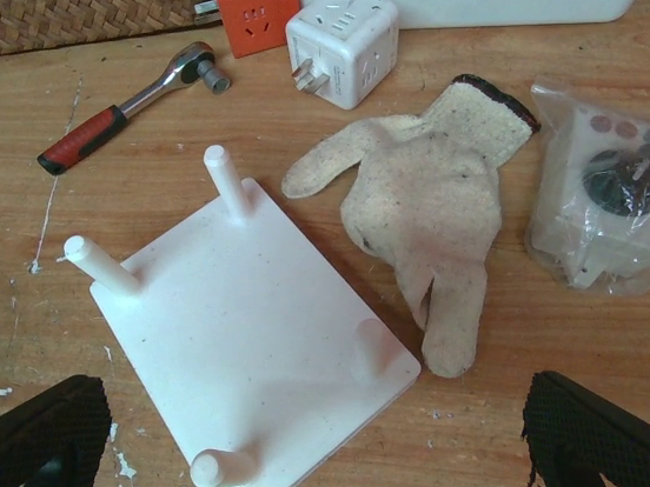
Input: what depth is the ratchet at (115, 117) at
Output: About 323 millimeters from the camera.
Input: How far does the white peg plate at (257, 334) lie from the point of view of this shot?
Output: I'd estimate 247 millimeters.
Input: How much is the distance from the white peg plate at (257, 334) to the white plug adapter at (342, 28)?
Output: About 197 millimeters, straight-line.
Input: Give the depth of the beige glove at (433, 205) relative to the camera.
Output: I'd say 265 millimeters.
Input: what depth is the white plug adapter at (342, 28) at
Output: Maybe 289 millimeters.
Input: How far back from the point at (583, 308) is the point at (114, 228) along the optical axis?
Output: The point at (114, 228) sits 45 millimeters further back.
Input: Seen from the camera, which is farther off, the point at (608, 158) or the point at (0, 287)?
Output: The point at (0, 287) is more distant.
